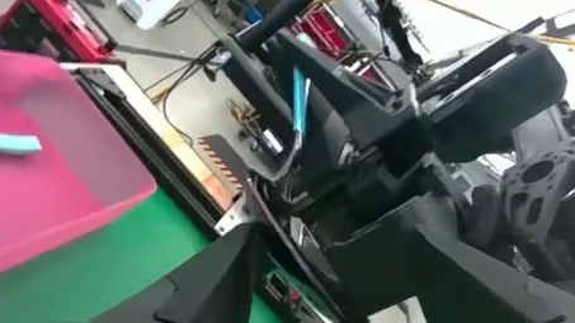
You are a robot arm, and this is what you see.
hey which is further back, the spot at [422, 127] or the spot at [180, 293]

the spot at [422, 127]

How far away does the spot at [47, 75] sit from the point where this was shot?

approx. 45.4 centimetres

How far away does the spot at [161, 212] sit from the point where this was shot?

approx. 54.9 centimetres

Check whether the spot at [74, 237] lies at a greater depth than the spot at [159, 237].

no

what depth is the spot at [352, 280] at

approx. 16.8 centimetres

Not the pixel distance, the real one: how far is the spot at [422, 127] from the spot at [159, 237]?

approx. 39.9 centimetres

